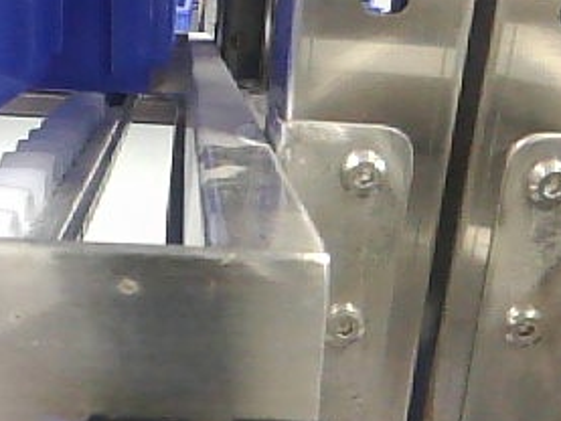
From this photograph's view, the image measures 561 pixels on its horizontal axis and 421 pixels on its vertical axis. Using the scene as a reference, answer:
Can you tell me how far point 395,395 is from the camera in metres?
0.332

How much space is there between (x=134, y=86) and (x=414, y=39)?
364mm

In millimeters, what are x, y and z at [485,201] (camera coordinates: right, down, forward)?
(62, -2, 316)

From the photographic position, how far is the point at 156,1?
640 millimetres

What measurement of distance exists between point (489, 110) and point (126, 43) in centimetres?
37.0

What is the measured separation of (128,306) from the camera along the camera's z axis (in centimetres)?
17.2

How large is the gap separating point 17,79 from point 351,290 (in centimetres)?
21.2

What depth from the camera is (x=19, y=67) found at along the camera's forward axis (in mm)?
451

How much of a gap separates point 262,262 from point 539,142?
0.508 feet

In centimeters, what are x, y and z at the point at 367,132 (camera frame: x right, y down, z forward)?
(2.5, -2.2, 29.4)

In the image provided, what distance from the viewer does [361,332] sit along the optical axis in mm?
320

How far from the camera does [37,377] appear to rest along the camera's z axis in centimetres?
17.3

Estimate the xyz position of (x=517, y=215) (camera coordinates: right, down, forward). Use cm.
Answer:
(7.2, 0.2, 31.5)

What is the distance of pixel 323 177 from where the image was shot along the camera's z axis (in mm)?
298

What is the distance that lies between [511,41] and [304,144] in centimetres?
6.5

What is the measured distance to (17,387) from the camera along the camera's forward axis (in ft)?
0.567

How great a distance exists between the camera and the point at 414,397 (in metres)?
0.342

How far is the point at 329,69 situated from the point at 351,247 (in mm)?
56
